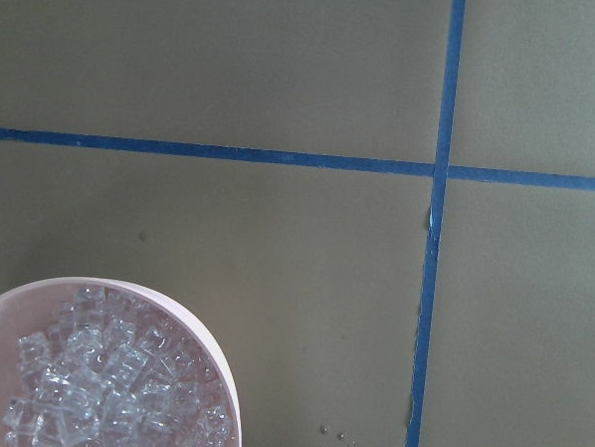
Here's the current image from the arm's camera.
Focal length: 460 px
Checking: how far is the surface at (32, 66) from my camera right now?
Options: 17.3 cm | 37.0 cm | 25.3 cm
37.0 cm
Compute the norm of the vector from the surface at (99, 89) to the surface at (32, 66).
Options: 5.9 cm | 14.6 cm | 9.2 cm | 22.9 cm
5.9 cm
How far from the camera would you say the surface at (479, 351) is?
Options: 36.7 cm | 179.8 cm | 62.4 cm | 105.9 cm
36.7 cm
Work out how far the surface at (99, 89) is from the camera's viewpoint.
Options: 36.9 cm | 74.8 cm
36.9 cm
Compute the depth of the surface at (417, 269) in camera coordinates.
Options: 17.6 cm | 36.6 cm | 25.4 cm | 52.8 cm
36.6 cm
